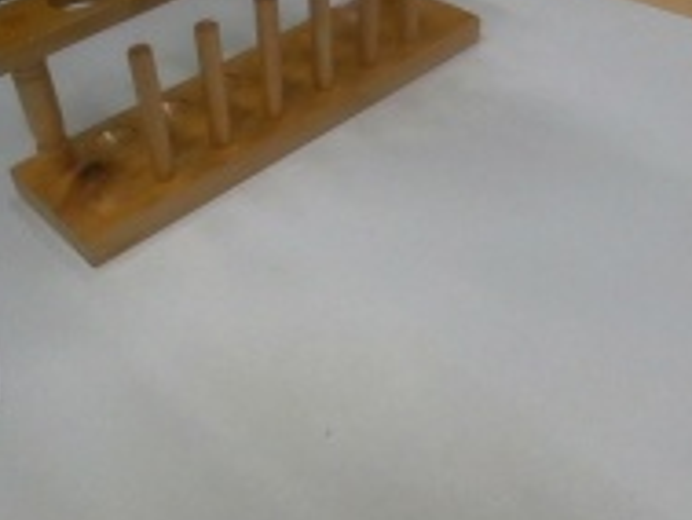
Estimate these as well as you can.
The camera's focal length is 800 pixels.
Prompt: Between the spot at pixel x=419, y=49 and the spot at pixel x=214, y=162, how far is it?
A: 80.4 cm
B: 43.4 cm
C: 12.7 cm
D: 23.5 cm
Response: C

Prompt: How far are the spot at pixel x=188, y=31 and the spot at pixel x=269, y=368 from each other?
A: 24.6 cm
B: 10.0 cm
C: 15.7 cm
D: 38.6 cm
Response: A

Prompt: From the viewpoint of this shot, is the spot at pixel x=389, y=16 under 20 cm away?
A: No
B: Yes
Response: A

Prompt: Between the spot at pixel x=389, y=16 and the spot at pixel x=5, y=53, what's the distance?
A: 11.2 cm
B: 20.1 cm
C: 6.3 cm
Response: B

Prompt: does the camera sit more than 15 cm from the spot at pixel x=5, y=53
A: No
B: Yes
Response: B

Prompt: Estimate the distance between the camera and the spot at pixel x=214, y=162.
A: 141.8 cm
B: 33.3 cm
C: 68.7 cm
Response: B

